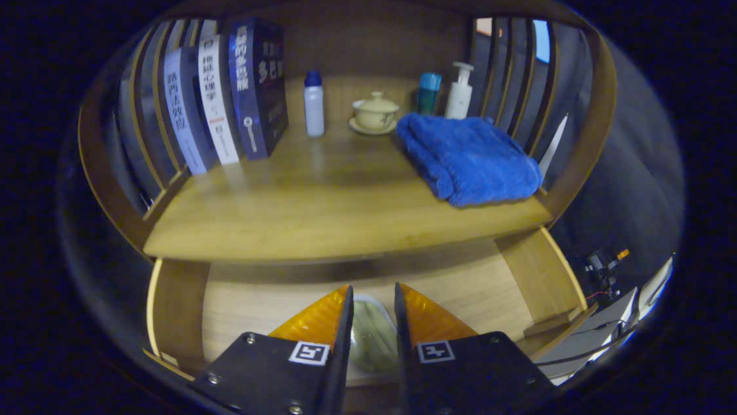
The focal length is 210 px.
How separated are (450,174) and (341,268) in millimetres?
203

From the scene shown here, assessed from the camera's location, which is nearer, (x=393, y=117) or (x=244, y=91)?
(x=244, y=91)

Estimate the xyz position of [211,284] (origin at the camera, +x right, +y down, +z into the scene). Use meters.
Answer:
(-0.248, 0.137, 0.247)

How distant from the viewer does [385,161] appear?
0.299 meters

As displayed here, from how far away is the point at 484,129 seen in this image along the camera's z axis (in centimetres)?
28.9

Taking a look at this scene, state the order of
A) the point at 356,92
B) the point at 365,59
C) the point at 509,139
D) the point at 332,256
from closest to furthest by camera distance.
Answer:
the point at 332,256
the point at 509,139
the point at 365,59
the point at 356,92

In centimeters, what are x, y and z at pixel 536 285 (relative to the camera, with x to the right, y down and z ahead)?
(24.4, 13.1, 22.0)

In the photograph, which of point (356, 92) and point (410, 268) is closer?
point (410, 268)

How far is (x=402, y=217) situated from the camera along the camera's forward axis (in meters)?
0.215

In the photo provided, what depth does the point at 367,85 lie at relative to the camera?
374 mm

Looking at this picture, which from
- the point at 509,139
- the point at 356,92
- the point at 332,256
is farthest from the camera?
the point at 356,92

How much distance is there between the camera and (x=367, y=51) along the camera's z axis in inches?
12.28

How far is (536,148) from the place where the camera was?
0.782 ft

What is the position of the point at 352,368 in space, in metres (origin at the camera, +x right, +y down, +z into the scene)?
(-0.021, 0.209, 0.174)

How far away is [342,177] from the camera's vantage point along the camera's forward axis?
265 mm

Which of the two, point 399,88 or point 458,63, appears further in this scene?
point 399,88

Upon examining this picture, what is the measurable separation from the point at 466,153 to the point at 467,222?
0.301ft

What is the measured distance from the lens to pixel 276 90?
0.969 ft

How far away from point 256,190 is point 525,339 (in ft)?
1.446

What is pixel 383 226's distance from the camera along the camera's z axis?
0.674ft

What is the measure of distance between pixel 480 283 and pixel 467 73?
1.394ft

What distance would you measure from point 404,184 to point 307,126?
21.8 cm

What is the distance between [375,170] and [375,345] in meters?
0.251
